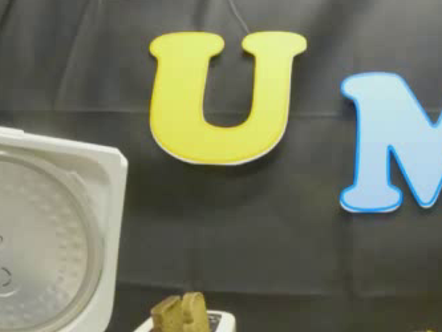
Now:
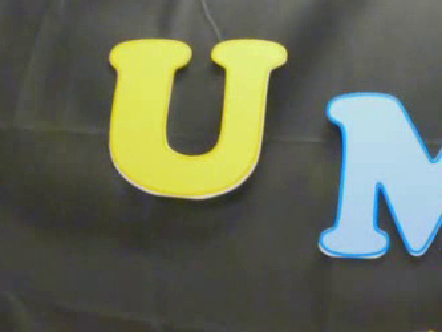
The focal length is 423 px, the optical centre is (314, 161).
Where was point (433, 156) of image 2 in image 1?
[434, 122]
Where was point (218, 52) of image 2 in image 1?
[247, 42]
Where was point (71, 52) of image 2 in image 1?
[110, 45]
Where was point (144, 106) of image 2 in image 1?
[182, 88]
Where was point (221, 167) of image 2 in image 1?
[252, 137]
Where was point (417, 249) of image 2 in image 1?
[426, 201]
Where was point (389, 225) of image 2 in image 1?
[401, 182]
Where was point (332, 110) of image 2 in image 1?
[346, 88]
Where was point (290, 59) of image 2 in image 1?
[309, 47]
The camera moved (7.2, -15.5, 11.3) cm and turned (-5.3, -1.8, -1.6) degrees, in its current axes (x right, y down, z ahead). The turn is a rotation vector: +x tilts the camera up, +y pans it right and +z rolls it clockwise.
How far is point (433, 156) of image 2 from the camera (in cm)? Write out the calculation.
Match in image 1: (434, 122)
Lens distortion: too large to triangulate
Estimated depth ~ 73.1 cm
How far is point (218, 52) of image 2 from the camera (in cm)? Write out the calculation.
Match in image 1: (247, 42)
Lens distortion: too large to triangulate
Estimated depth ~ 77.4 cm
